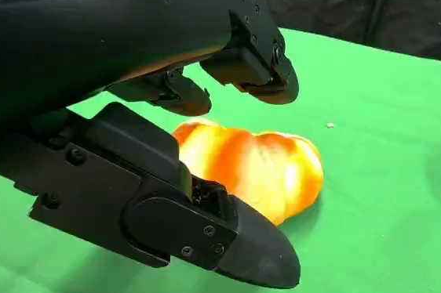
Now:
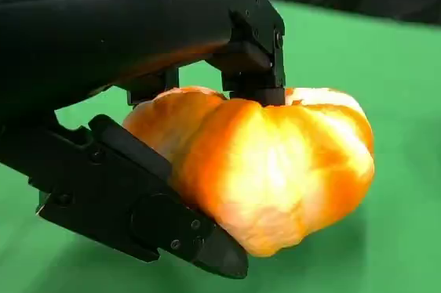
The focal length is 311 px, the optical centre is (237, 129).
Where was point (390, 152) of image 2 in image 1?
[410, 172]
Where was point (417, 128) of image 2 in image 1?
[436, 153]
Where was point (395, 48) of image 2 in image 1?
[414, 79]
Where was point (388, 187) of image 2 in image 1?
[409, 202]
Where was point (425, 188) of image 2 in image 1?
out of view
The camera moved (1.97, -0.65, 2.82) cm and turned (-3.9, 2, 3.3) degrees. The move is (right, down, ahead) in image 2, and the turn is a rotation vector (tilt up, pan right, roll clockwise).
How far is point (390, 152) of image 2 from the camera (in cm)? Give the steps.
In image 1: (410, 172)
Lens distortion: small
Without the rotation = (410, 172) rotated by (3.9, -2, -3.3) degrees = (397, 141)
Shift in y = 141 - 152 = -11 px
Pixels from centre = 141 - 129 = 12 px
Depth = (focal length * move down - pixels from centre * move ahead) / shift = (311 * (-0.65) - 12 * 2.82) / (-11) = (-202.15 - 33.84) / (-11) = -235.99 / (-11) = 21.5 cm
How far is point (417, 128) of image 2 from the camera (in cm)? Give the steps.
In image 1: (436, 153)
Lens distortion: small
Without the rotation = (436, 153) rotated by (3.9, -2, -3.3) degrees = (421, 121)
Shift in y = 121 - 128 = -7 px, too small to triangulate
Estimated depth ~ 23.5 cm
